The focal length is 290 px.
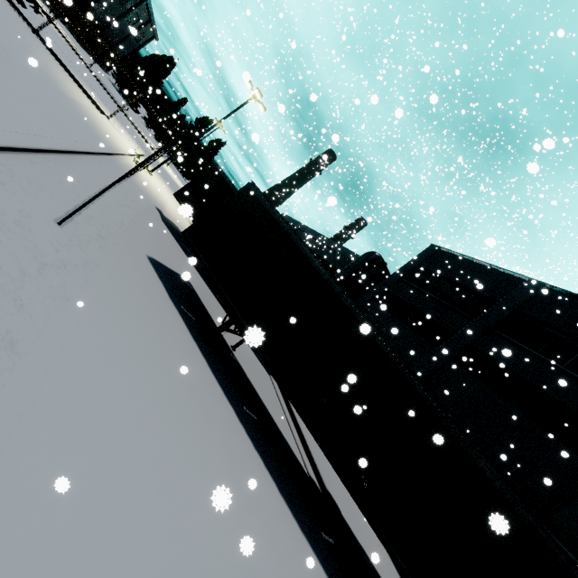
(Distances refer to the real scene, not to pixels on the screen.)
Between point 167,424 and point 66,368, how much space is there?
1.81m

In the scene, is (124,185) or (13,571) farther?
(124,185)

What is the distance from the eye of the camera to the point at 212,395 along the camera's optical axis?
693 cm

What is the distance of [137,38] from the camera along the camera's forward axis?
229 feet

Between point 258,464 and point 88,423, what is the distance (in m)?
4.35

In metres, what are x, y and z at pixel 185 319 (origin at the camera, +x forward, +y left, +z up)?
(8.66, 3.10, -0.91)

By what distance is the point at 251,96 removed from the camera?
22.5 meters

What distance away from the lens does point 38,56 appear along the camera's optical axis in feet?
46.5

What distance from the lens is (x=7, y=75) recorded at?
8141 millimetres

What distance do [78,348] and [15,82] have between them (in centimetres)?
936

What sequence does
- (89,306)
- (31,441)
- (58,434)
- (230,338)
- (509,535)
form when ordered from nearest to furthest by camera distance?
(31,441) → (58,434) → (89,306) → (509,535) → (230,338)

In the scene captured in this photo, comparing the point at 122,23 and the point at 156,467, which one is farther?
the point at 122,23

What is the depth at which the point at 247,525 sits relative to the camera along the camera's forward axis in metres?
4.86

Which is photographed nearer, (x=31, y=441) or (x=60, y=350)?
(x=31, y=441)

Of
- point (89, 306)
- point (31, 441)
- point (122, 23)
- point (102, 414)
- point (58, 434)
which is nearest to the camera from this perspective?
point (31, 441)

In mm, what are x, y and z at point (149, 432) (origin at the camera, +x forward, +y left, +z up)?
(4285, 2069, -2122)

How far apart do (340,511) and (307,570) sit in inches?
132

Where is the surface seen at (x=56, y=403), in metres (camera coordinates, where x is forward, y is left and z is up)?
(3.30, 2.65, -1.30)

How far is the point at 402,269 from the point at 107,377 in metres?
23.3

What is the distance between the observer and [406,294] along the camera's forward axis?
22.0 meters

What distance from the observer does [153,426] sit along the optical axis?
442 cm

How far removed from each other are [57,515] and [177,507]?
163cm

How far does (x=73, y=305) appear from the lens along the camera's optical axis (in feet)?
15.2
